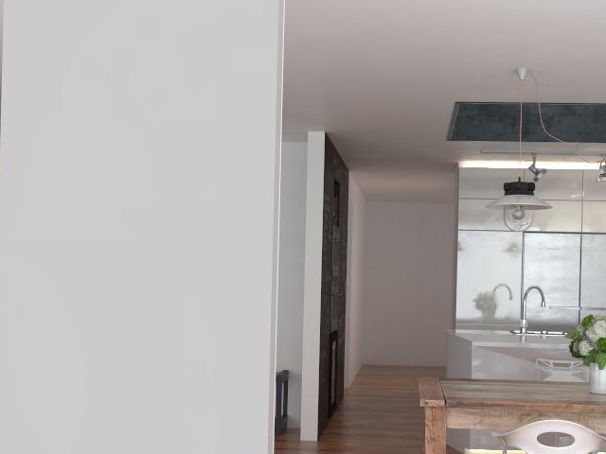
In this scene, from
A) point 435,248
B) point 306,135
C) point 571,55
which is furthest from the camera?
point 435,248

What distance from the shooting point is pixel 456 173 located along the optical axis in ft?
28.2

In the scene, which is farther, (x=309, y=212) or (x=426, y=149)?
(x=426, y=149)

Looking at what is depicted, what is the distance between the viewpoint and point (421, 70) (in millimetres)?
4744

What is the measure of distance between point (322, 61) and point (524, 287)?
4.26 metres

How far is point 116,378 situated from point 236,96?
2.83 ft

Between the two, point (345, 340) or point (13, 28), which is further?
point (345, 340)

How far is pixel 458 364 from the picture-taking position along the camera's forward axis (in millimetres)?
6459

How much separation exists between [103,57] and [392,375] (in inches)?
368

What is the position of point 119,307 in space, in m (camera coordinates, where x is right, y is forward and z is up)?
(-0.52, 2.41, -0.23)

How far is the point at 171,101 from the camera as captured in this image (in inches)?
95.4

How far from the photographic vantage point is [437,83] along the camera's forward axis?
504 cm

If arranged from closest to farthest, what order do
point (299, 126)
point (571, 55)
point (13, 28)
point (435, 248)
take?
1. point (13, 28)
2. point (571, 55)
3. point (299, 126)
4. point (435, 248)

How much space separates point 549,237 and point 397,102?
315 cm

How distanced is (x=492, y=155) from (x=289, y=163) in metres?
1.93

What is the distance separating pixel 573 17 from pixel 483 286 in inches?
184

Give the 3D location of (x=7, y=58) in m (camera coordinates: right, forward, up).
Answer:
(-0.84, 2.49, 0.48)

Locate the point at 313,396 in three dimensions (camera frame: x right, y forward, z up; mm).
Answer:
(87, 6743, -1376)

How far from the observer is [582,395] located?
14.2 feet

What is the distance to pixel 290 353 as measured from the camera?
7.33 m

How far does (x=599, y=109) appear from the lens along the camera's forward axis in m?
6.86

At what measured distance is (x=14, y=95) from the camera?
8.15 ft

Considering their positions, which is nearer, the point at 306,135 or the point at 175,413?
the point at 175,413
